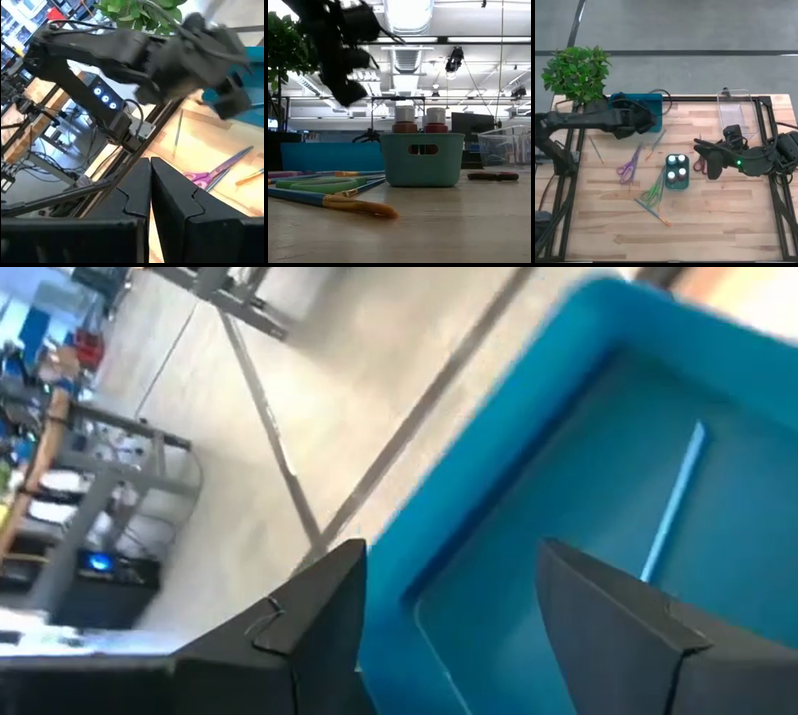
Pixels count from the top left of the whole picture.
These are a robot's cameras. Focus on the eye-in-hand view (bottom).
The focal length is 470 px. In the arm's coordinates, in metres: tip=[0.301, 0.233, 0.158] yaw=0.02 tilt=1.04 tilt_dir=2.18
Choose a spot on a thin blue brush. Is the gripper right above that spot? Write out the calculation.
Thin blue brush: at (673, 505)
Going straight down, the gripper lands at: (680, 627)
Offset right in the image ~ 0.011 m
Offset up in the image ~ 0.060 m
Image right, in the arm's axes = (cos(yaw), sin(yaw)) = (cos(0.02), sin(0.02)) = (1.000, 0.020)
Image up, in the arm's axes = (-sin(yaw), cos(yaw)) = (-0.020, 1.000)
Move = offset right * image right + offset up * image up = 0.011 * (1.000, 0.020) + 0.060 * (-0.020, 1.000) = (0.010, 0.060) m
New position = tip + move = (0.301, 0.233) + (0.010, 0.060) = (0.311, 0.293) m
Length of the move = sqrt(0.010**2 + 0.060**2) = 0.061 m
Lined up (within 0.02 m)? 0.061 >= 0.02, so no
